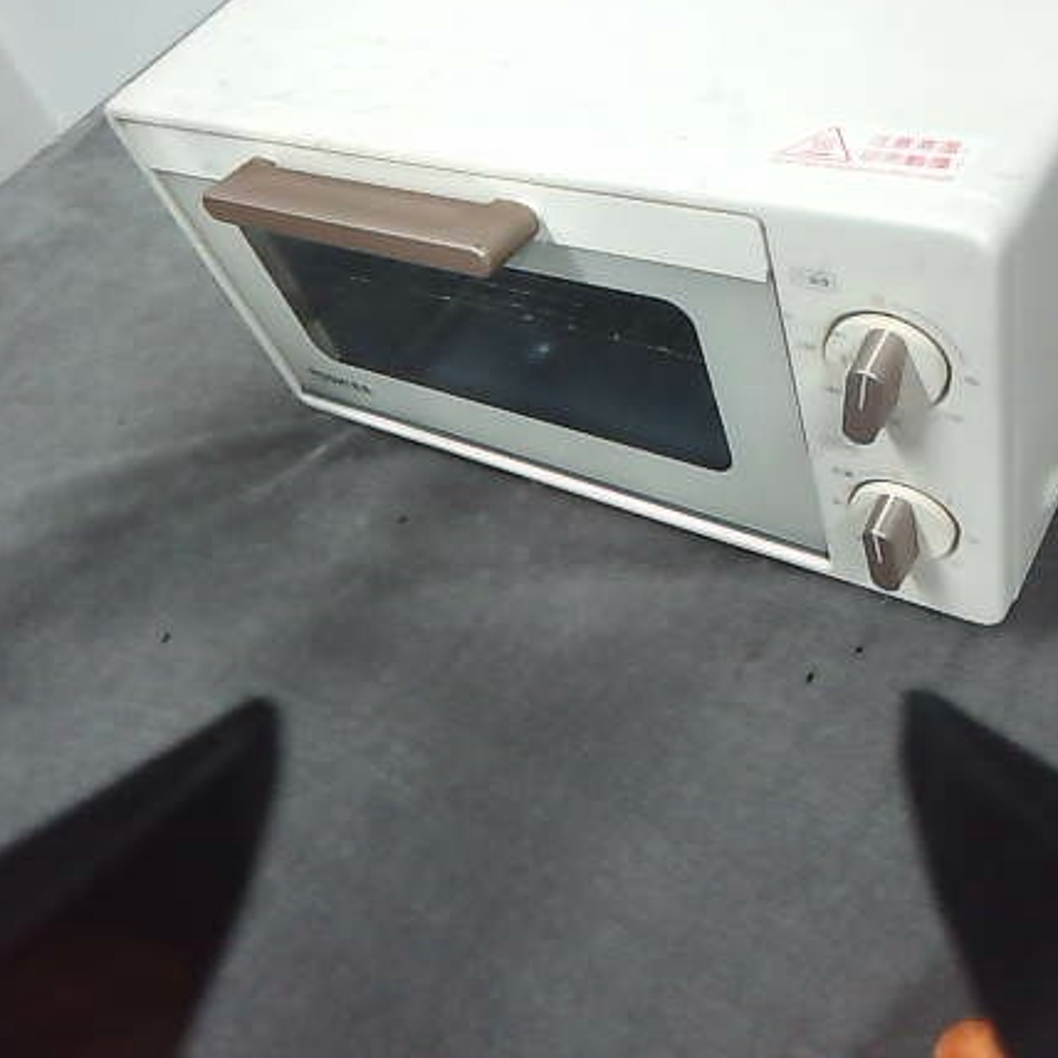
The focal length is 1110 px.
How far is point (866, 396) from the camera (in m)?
0.306
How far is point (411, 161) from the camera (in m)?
0.365
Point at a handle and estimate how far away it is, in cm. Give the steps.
Position in the image: (411, 228)
Edges: (364, 250), (375, 186)
Apparent size = √((375 − 364)² + (250 − 186)²) = 65 px
Physical size ≈ 2.3 cm
Depth = focal length × physical size / apparent size = 1110 × 2.3 / 65 = 39.3 cm
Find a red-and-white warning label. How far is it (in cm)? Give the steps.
Position in the image: (856, 149)
Edges: (799, 140), (966, 159)
Apparent size = √((966 − 799)² + (159 − 140)²) = 168 px
Physical size ≈ 4.5 cm
Depth = focal length × physical size / apparent size = 1110 × 4.5 / 168 = 29.7 cm
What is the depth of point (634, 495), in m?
0.475
